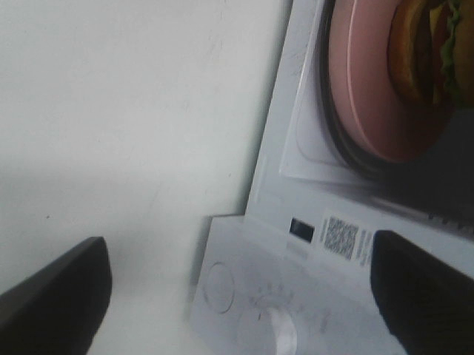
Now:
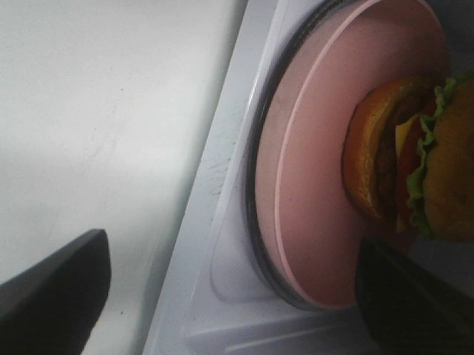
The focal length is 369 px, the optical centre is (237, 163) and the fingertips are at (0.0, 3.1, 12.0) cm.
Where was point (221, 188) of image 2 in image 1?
[301, 67]
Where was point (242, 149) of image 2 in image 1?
[315, 38]
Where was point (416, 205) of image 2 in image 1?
[448, 71]
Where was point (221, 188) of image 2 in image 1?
[302, 68]
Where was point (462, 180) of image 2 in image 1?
out of view
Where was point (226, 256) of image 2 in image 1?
[306, 123]
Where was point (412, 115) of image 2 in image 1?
[442, 4]
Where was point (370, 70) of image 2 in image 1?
out of view
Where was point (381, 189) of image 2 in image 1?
[420, 67]
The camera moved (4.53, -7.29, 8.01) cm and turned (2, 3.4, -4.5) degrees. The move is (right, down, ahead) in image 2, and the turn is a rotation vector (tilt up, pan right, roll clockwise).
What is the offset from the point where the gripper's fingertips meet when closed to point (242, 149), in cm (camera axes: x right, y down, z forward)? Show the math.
Same point in image 1: (315, 38)
Lens distortion: small
Corrected for the turn = (315, 38) rotated by (-2, -3.4, 4.5) degrees = (301, 59)
Parallax in y = 59 − 149 = -90 px
Pixels from centre = 59 − 163 = -104 px
Depth = (focal length × move down − pixels from centre × move ahead) ÷ parallax = (369 × (-7.29) − (-104) × 8.01) ÷ (-90) = (-2690.01 − (-833.04)) ÷ (-90) = -1856.97 ÷ (-90) = 20.6 cm
Right of the camera = (x − centre x) × depth ÷ focal length = (242 − 237) × 20.6 ÷ 369 = 0.3 cm
Down from the camera = (y − centre y) × depth ÷ focal length = (149 − 163) × 20.6 ÷ 369 = -0.8 cm
Offset = (right, down, depth) − fingertips = (0.3, -0.8, 20.6) − (0.0, 3.1, 12.0) = (0.3, -3.9, 8.6) cm
Between the fingers? no
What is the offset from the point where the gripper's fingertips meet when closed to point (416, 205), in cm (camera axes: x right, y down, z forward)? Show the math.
Same point in image 1: (448, 71)
Lens distortion: small
Corrected for the turn = (448, 71) rotated by (-2, -3.4, 4.5) degrees = (424, 103)
Parallax in y = 103 − 205 = -102 px
Pixels from centre = 103 − 163 = -60 px
Depth = (focal length × move down − pixels from centre × move ahead) ÷ parallax = (369 × (-7.29) − (-60) × 8.01) ÷ (-102) = (-2690.01 − (-480.6)) ÷ (-102) = -2209.41 ÷ (-102) = 21.7 cm
Right of the camera = (x − centre x) × depth ÷ focal length = (416 − 237) × 21.7 ÷ 369 = 10.5 cm
Down from the camera = (y − centre y) × depth ÷ focal length = (205 − 163) × 21.7 ÷ 369 = 2.5 cm
Offset = (right, down, depth) − fingertips = (10.5, 2.5, 21.7) − (0.0, 3.1, 12.0) = (10.5, -0.6, 9.7) cm
Between the fingers? no
